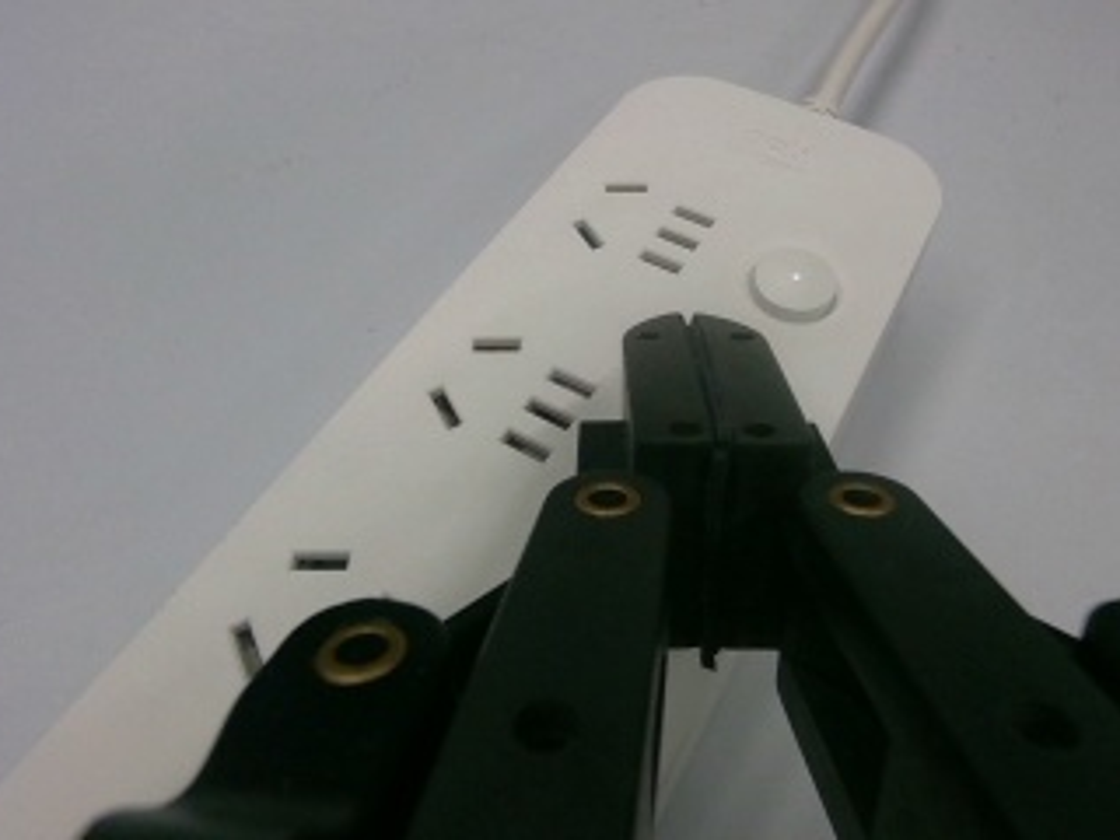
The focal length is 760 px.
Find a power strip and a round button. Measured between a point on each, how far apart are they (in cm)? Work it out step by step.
Power strip: at (733, 208), depth ~ 14.1 cm
Round button: at (796, 285), depth ~ 12.8 cm
Gap in the image plane ~ 1.9 cm
Depth gap = 14.1 - 12.8 = 1.3 cm
Straight-line distance = sqrt(gap in the image plane**2 + depth gap**2) = sqrt(1.9**2 + 1.3**2) = 2.3 cm
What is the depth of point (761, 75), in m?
0.215
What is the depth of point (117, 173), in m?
0.194
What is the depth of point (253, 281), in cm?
17.4
